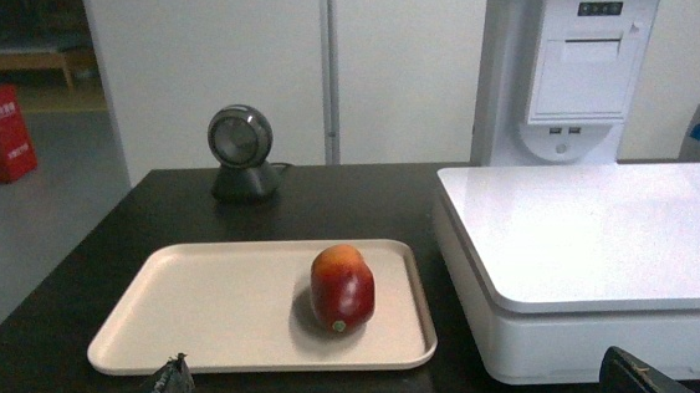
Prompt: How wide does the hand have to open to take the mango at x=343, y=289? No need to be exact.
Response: Around 6 centimeters, I'd say.

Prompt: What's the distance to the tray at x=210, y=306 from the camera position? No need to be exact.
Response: About 50 centimeters from the camera.

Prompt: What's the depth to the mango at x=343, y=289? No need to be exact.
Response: The depth is 43 centimeters.

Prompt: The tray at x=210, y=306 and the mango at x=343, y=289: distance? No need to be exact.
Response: Somewhere around 15 centimeters.

